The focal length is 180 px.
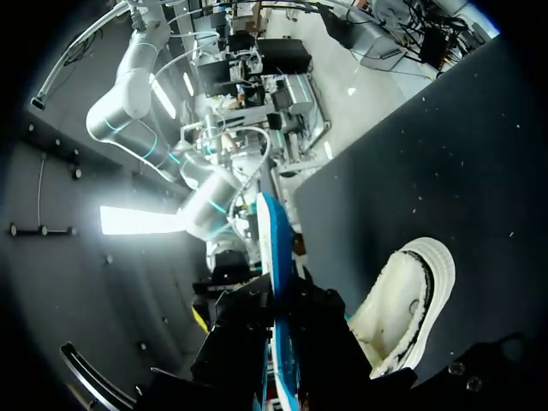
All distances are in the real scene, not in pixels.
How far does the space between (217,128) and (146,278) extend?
277.9 centimetres

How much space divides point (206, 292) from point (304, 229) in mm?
458

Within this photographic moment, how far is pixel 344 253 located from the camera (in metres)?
0.358

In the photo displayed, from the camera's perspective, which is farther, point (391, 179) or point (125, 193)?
point (125, 193)

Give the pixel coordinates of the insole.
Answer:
(272, 258)

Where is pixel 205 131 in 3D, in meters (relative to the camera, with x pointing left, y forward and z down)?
(0.766, 1.643, -0.818)

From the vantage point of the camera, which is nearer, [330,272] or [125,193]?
[330,272]

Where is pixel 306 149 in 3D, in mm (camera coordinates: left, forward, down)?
(-351, 2229, -784)

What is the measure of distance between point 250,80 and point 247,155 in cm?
216.0

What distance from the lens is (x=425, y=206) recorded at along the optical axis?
0.460ft

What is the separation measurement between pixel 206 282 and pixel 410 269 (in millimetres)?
277

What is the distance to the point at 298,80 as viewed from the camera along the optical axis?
5.138 ft

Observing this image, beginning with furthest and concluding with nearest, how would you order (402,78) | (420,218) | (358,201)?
(402,78) > (358,201) > (420,218)

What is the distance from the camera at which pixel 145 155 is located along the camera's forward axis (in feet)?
1.459

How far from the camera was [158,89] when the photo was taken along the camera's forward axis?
8.785 ft

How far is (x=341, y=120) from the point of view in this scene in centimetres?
138.9

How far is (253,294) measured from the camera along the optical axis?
84 mm

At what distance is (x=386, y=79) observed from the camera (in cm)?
71.9
